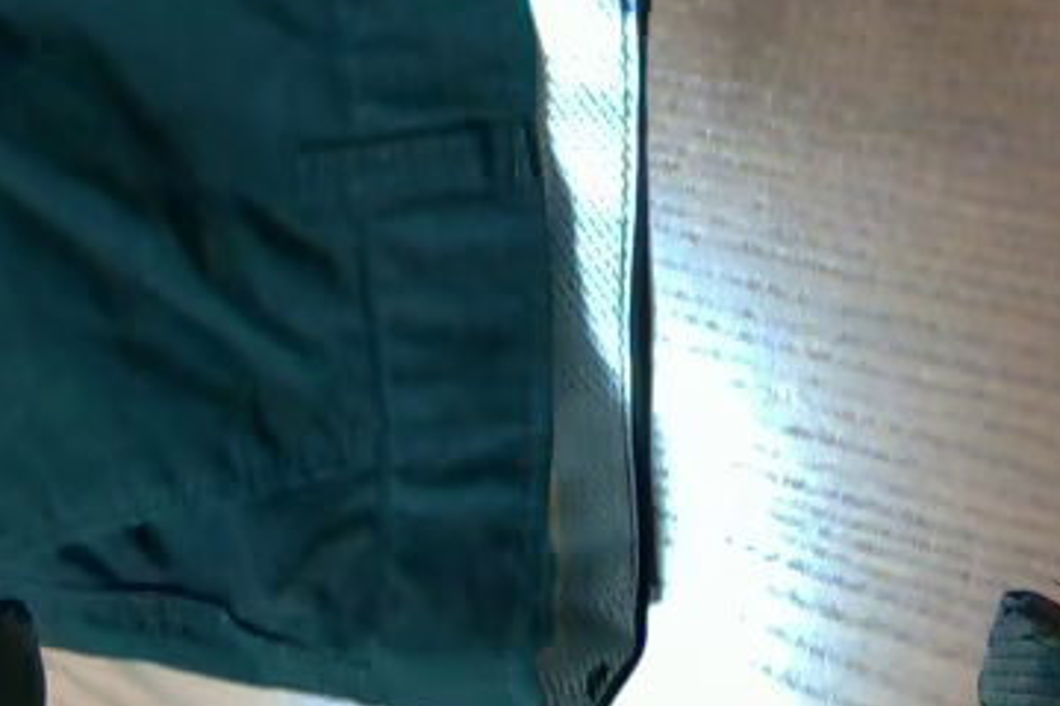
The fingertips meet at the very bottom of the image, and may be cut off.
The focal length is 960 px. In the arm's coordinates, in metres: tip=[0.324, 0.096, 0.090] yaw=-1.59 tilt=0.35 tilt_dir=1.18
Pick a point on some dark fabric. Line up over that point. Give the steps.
Dark fabric: at (63, 266)
Spot straight below the gripper: (676, 351)
Offset right in the image ~ -0.136 m
Offset up in the image ~ 0.010 m
Image right, in the arm's axes = (cos(yaw), sin(yaw)) = (cos(-1.59), sin(-1.59)) = (-0.019, -1.000)
Image up, in the arm's axes = (-sin(yaw), cos(yaw)) = (1.000, -0.019)
Move = offset right * image right + offset up * image up = -0.136 * (-0.019, -1.000) + 0.010 * (1.000, -0.019) = (0.013, 0.136) m
New position = tip + move = (0.324, 0.096) + (0.013, 0.136) = (0.337, 0.232) m
Length of the move = sqrt(0.013**2 + 0.136**2) = 0.137 m
Lined up to begin with (within 0.02 m)? 0.137 >= 0.02, so no
